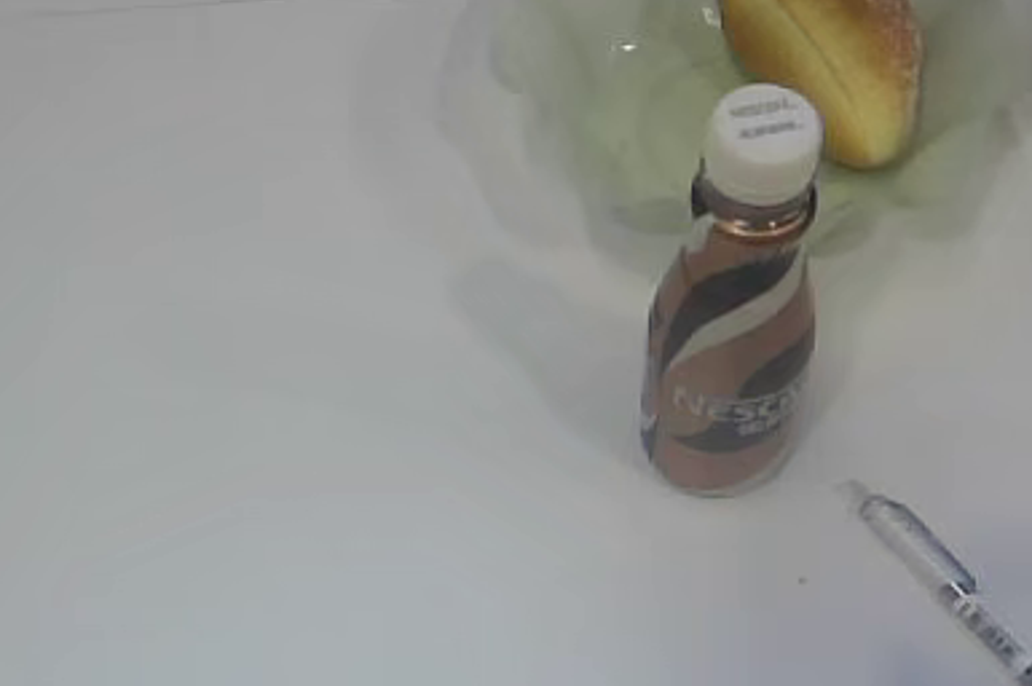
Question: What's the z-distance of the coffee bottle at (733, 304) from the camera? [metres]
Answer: 0.402

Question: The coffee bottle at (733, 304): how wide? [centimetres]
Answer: 4.6

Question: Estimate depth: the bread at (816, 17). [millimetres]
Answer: 537

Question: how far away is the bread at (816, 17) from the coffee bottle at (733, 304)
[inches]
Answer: 7.8

